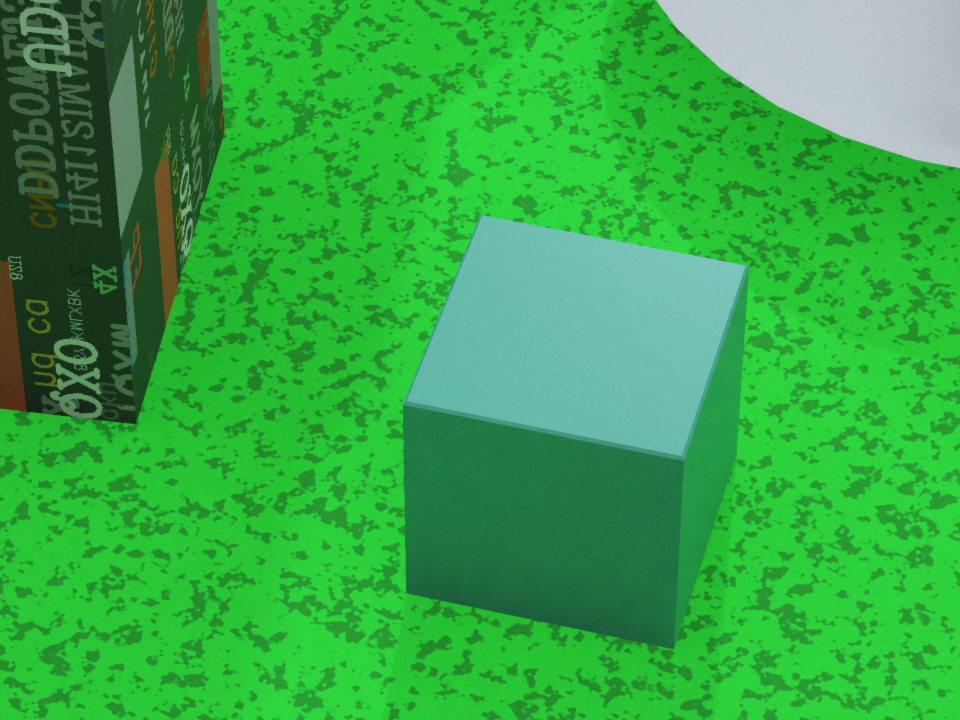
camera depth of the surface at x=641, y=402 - 72 centimeters
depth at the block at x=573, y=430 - 72 centimeters
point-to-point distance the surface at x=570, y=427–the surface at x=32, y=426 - 13 centimeters
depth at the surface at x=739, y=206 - 84 centimeters
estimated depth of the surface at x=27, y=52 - 73 centimeters
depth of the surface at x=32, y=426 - 79 centimeters
